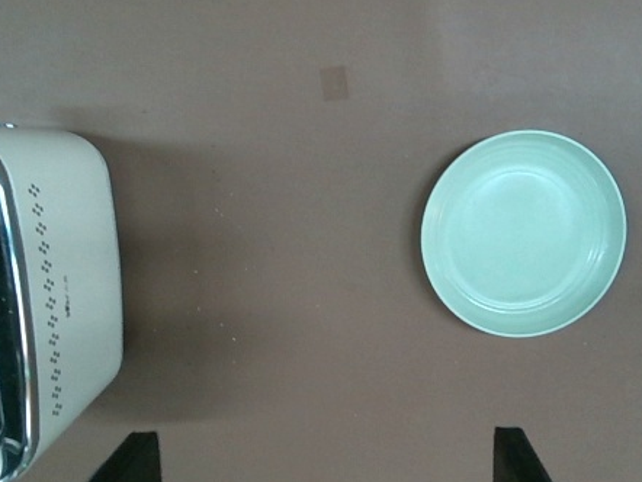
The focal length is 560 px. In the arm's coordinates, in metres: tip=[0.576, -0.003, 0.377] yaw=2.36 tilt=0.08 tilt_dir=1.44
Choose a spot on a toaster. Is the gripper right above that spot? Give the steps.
Toaster: pixel (10, 299)
Going straight down, the gripper lands at: (335, 234)
Offset right in the picture ≈ -0.207 m
Offset up in the picture ≈ -0.007 m
Picture right, in the arm's axes = (cos(yaw), sin(yaw)) = (cos(2.36), sin(2.36)) = (-0.710, 0.704)
Picture up, in the arm's axes = (-sin(yaw), cos(yaw)) = (-0.704, -0.710)
Move = offset right · picture right + offset up · picture up = -0.207 · (-0.710, 0.704) + (-0.007) · (-0.704, -0.710) = (0.152, -0.141) m
Target = tip + move = (0.576, -0.003) + (0.152, -0.141) = (0.728, -0.144) m
Length of the move = √(0.152² + (-0.141)²) = 0.207 m
Lined up (within 0.02 m)? 0.207 ≥ 0.02, so no
